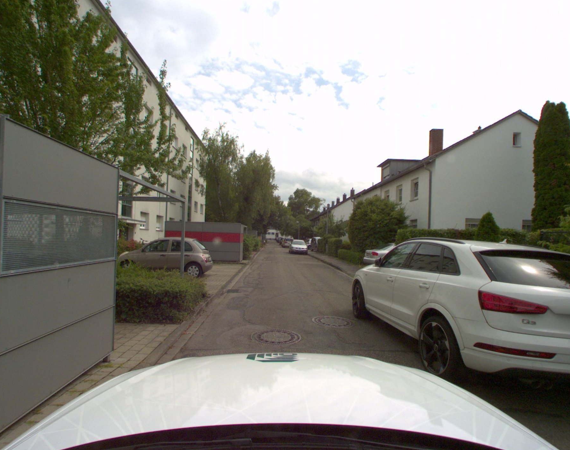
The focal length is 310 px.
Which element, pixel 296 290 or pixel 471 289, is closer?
pixel 471 289

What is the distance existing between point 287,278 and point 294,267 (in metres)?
4.34

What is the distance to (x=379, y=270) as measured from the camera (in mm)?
5281

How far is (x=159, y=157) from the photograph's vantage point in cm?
758

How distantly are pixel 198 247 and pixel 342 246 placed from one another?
1591 cm

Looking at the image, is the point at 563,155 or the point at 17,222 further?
the point at 563,155

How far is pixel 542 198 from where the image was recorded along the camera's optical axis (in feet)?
52.0

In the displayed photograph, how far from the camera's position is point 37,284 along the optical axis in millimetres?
2360

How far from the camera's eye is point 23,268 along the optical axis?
2.20 m

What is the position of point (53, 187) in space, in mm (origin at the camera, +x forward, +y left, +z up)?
(2517, 1966, 311)

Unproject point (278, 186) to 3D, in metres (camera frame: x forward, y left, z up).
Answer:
(51.86, 1.22, 6.20)

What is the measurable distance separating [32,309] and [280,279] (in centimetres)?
899

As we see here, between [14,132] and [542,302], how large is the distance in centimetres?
446

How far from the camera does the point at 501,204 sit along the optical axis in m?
18.1

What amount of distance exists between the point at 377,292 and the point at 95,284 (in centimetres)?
408

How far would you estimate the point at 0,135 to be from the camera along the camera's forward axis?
2093 mm

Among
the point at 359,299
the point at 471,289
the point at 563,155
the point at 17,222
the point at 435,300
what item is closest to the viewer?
the point at 17,222

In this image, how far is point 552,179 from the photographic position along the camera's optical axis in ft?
51.4

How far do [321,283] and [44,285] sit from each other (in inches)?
349

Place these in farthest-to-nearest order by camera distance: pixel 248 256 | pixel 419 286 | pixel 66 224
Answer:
pixel 248 256, pixel 419 286, pixel 66 224

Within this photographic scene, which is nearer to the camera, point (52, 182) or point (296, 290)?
point (52, 182)

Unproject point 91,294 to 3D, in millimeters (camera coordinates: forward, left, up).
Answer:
(3075, 2018, -715)

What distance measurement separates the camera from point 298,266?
16.3m
